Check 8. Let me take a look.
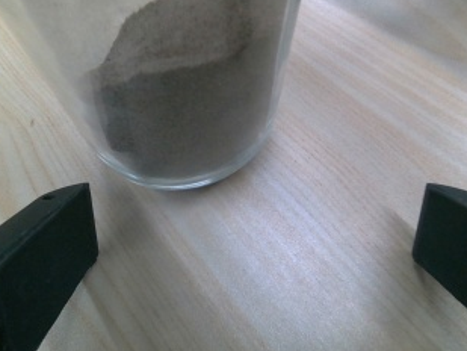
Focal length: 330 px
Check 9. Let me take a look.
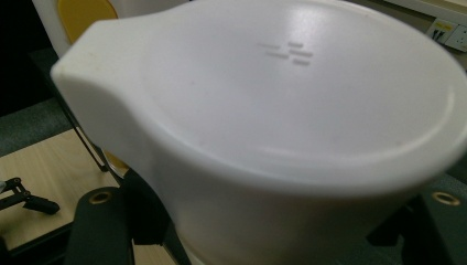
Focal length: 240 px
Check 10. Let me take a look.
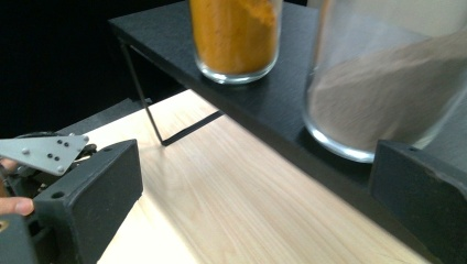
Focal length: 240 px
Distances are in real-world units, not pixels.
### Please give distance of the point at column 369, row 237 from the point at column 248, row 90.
Best guess: 0.240 m.

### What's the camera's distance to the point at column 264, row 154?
Roughly 0.376 m.

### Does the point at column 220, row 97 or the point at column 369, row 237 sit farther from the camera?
It's the point at column 369, row 237.

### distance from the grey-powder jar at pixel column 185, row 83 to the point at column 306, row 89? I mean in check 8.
Approximately 0.055 m.

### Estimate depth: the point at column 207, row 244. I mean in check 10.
Somewhere near 0.276 m.

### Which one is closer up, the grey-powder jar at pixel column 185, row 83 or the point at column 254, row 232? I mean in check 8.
The nearer one is the grey-powder jar at pixel column 185, row 83.

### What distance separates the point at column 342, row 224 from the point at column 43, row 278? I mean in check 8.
Around 0.063 m, point to point.

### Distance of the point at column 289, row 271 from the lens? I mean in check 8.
The camera is 0.074 m from the point at column 289, row 271.

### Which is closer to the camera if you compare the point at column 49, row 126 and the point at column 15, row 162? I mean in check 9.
Should be the point at column 15, row 162.

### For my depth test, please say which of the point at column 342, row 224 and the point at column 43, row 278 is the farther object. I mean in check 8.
The point at column 342, row 224 is further.

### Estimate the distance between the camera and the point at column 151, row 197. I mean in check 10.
0.325 m.

